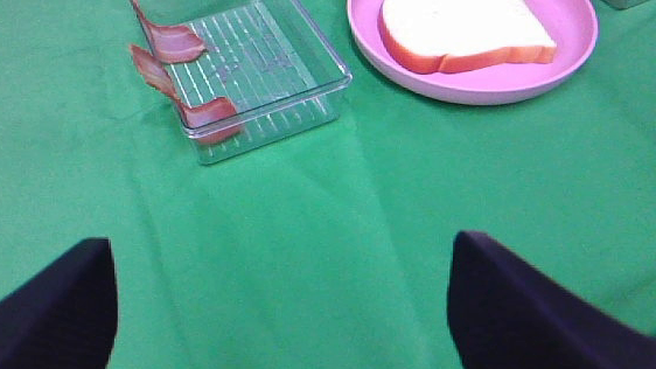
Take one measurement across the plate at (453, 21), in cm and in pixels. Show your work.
Real span ~ 20.6 cm
Opposite edges: (349, 21), (597, 21)
Span in the image = 597 - 349 = 248 px
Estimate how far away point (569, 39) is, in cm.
50.0
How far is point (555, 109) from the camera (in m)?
0.467
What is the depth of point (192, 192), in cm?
42.8
